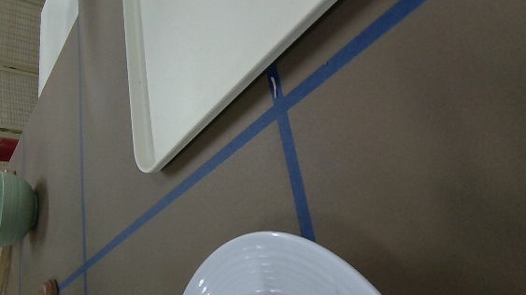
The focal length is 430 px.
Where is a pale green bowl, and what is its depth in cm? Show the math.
Location: (17, 196)
Endpoints: (18, 177), (18, 241)
Span in pixels = 241 - 177 = 64 px
Physical span ≈ 10.9 cm
Depth = focal length · physical span / span in pixels = 430 · 10.9 / 64 = 73.2 cm
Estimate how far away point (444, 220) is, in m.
0.179
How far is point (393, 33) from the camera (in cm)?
20.6
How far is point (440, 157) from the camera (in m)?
0.183
